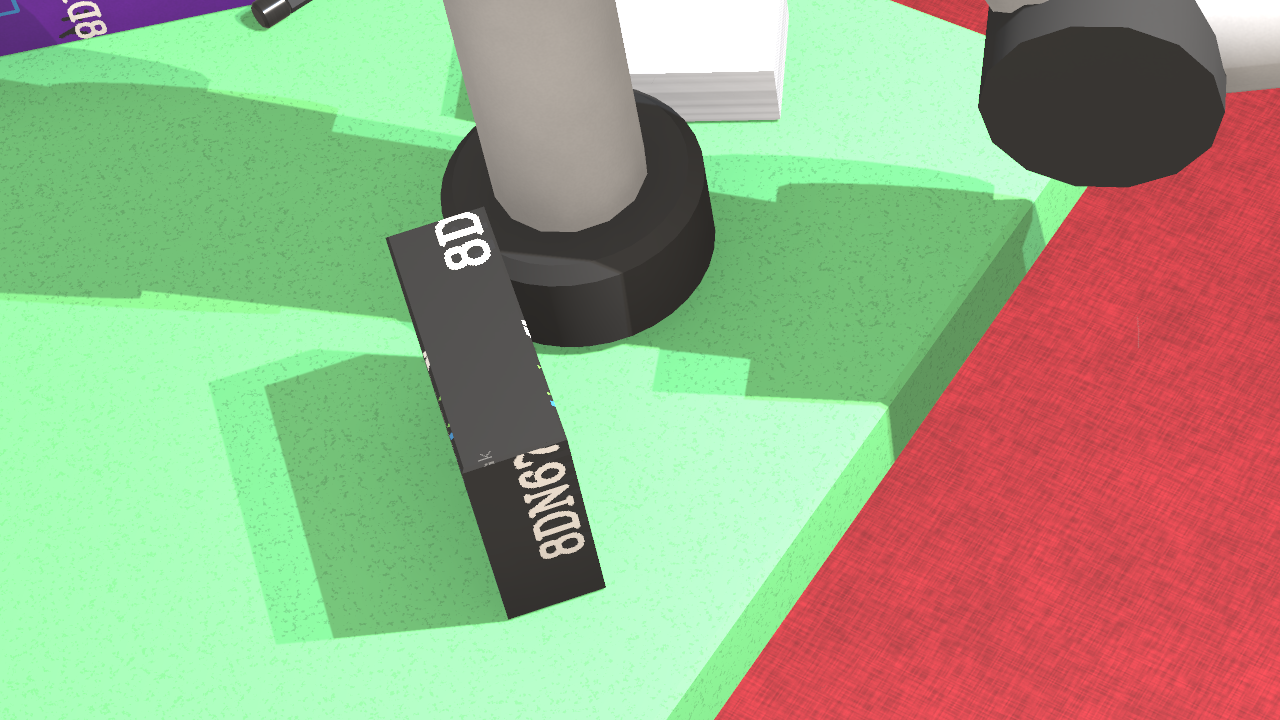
### Between the spot at column 1107, row 19 and the box at column 497, row 412, what's the distance, in centimetres?
17.4

### checking depth order, the spot at column 490, row 119 or the spot at column 1107, row 19 nearer the camera?
spot at column 1107, row 19

### The box at column 497, row 412 is how far from the camera, in centimetres?
68.2

### Tell me how far into the scene the spot at column 454, row 547 sits, measured from the camera. Report lengths in centimetres.
74.2

### Where along the depth axis is the spot at column 981, row 133, counting from the camera, in centimetres?
80.5

### For the log: distance between the spot at column 475, row 10 and the spot at column 490, row 119, in centimetres?
4.3

### please estimate depth for the spot at column 916, row 310
Report lengths in centimetres.
76.9

### Depth reading at the spot at column 815, row 455, in centimetres?
74.5

